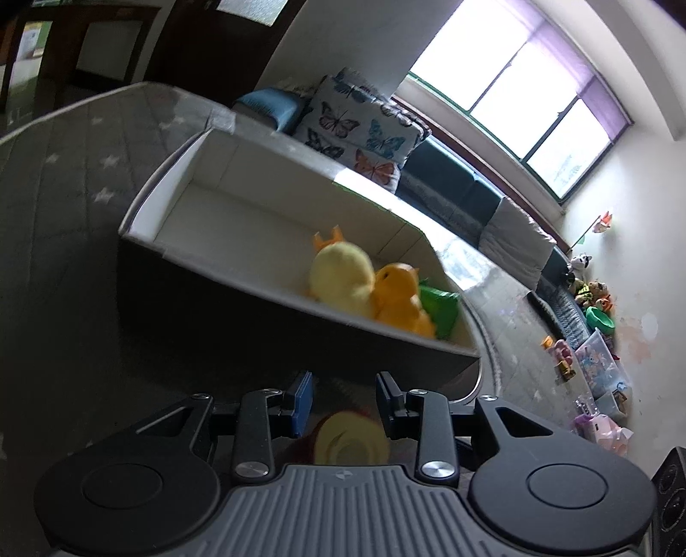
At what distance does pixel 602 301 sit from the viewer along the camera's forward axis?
181.2 centimetres

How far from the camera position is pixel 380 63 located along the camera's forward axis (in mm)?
1481

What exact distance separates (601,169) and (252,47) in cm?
312.8

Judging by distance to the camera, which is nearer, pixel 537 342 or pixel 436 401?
pixel 436 401

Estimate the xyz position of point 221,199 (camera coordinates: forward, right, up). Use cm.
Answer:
(30.0, -12.9, 10.5)

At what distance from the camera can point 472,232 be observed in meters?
1.962

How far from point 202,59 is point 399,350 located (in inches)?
92.38

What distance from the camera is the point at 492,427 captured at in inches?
2.82

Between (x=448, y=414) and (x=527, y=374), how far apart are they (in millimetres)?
447

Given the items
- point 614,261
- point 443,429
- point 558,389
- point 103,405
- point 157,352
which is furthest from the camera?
point 614,261

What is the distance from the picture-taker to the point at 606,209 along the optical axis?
1993mm

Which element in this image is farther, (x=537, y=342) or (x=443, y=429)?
(x=537, y=342)

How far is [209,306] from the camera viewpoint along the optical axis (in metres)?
0.167

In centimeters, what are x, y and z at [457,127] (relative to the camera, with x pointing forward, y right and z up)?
(214.9, 88.9, 138.4)

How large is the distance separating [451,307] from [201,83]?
2279 mm

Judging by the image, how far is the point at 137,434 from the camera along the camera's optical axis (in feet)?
0.206

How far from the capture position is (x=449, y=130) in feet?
7.132

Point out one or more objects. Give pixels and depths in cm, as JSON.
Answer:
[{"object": "pale yellow plush", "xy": [341, 278], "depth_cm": 24.8}, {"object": "apple", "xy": [352, 441], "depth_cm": 17.9}, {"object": "orange plush", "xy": [399, 300], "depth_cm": 24.2}]
